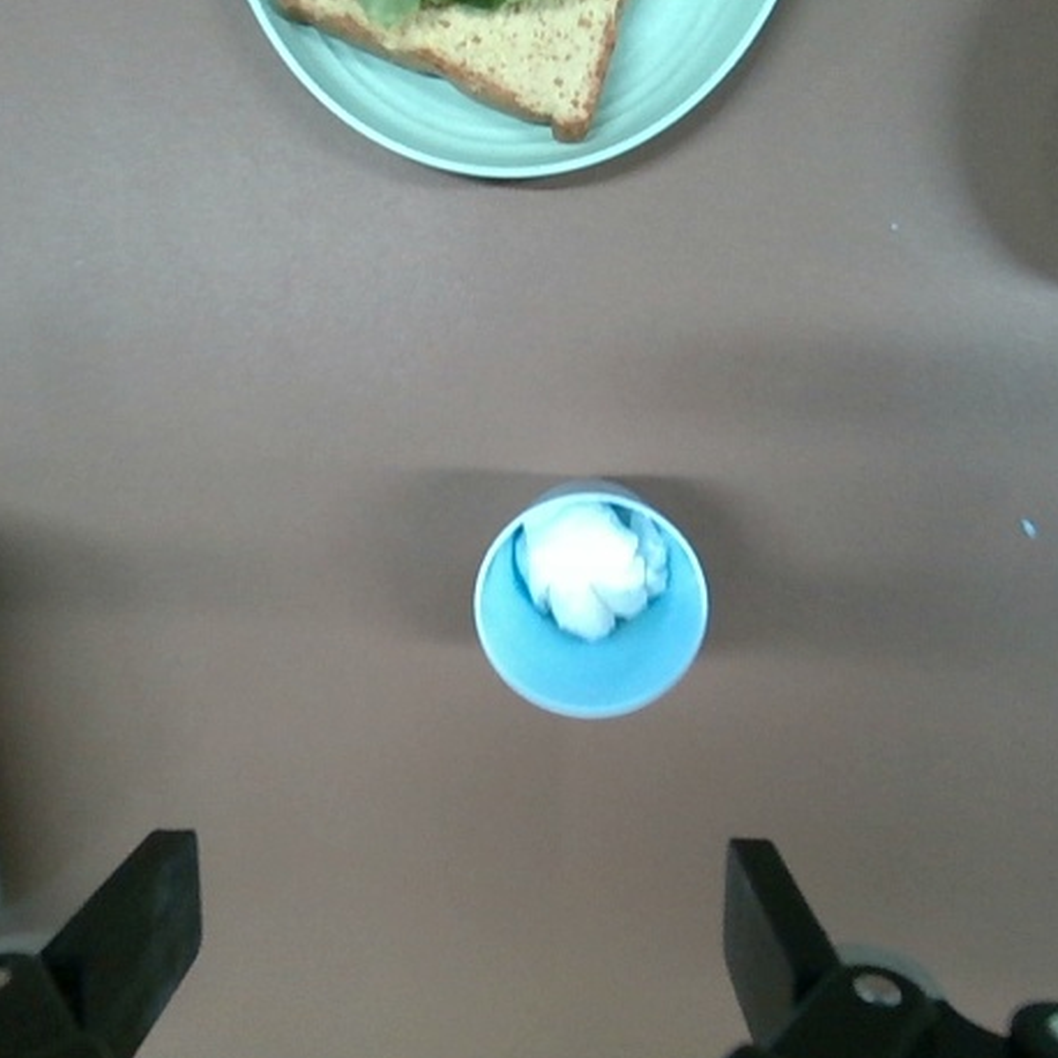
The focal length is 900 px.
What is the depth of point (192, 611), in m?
0.396
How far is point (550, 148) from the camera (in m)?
0.325
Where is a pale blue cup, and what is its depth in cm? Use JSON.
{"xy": [576, 677], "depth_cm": 32.7}
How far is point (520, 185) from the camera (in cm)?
34.1
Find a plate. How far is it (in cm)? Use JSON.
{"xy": [684, 31], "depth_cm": 31.4}
